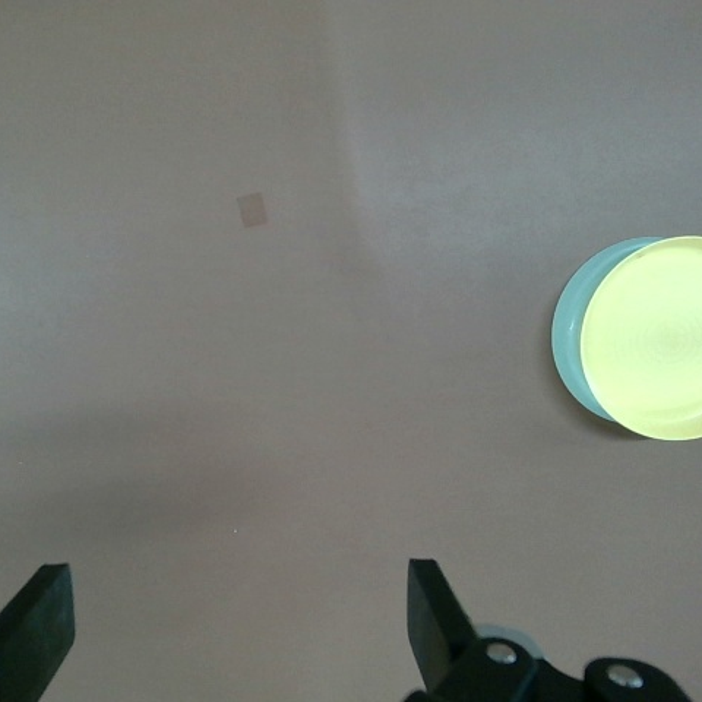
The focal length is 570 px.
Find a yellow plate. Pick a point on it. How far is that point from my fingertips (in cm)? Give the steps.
Where the fingertips would meet: pixel (242, 571), depth ≈ 16.4 cm
Yellow plate: pixel (661, 322), depth ≈ 53.1 cm
Ahead = object depth - fingertip depth = 53.1 - 16.4 = 36.7 cm
Right of the fingertips ≈ 37.3 cm
Down from the fingertips ≈ -9.5 cm
Total distance = √(ahead² + right² + down²) = √(36.7² + 37.3² + (-9.5)²) = 53.2 cm
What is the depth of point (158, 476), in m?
0.568
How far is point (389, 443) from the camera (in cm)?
55.9
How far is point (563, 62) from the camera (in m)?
0.518
